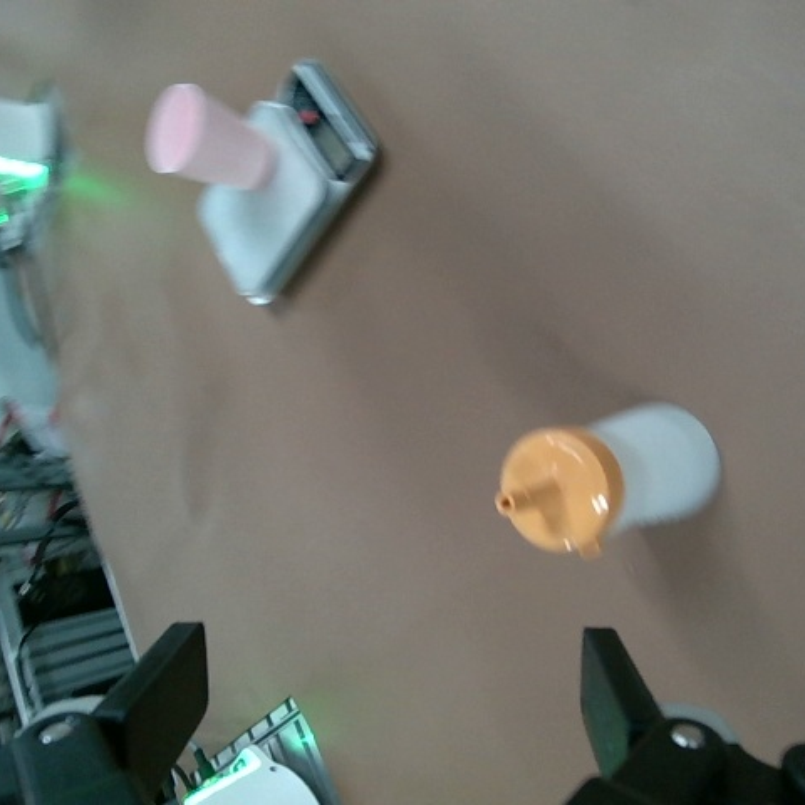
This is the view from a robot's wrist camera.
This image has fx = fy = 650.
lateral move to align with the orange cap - Right: 0.064 m
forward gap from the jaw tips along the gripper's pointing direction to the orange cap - 0.121 m
